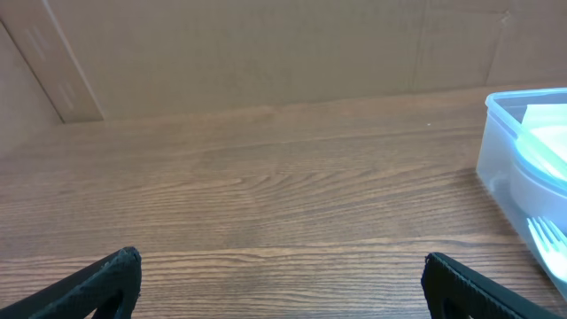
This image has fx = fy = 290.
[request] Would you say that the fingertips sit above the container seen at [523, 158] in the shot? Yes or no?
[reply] no
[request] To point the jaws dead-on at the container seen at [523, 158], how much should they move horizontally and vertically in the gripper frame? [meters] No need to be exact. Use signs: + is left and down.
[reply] [-0.22, 0.04]
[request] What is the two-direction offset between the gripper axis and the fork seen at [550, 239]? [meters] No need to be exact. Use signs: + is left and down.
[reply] [-0.23, 0.10]
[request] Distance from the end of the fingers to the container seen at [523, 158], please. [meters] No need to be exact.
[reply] 0.28
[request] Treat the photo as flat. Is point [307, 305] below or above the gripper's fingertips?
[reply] below
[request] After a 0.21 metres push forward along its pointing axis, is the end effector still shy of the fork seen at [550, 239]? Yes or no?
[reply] no
